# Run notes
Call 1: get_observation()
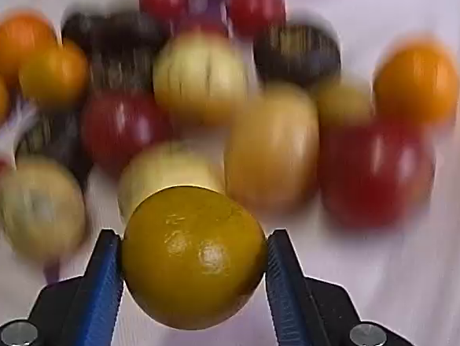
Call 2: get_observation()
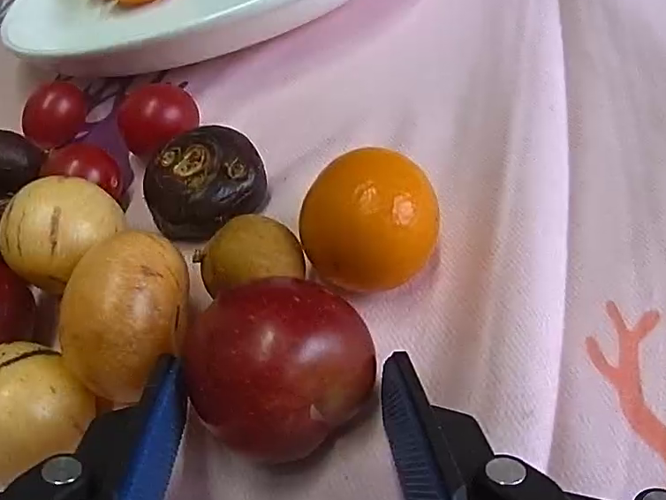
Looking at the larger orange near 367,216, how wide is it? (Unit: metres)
A grasp on the larger orange near 367,216 requires a jaw opening of about 0.036 meters.
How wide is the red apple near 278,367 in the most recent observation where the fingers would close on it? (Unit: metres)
The red apple near 278,367 in the most recent observation measures 0.039 meters across.
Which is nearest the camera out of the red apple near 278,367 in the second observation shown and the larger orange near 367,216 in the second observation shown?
Of the red apple near 278,367 in the second observation shown and the larger orange near 367,216 in the second observation shown, the shallower in depth is the red apple.
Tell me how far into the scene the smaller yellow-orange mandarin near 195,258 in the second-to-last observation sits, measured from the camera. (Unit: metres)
The camera's distance to the smaller yellow-orange mandarin near 195,258 in the second-to-last observation comes out to 0.106 meters.
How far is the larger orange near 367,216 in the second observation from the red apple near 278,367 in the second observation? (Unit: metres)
The actual distance between the larger orange near 367,216 in the second observation and the red apple near 278,367 in the second observation is close to 0.046 meters.
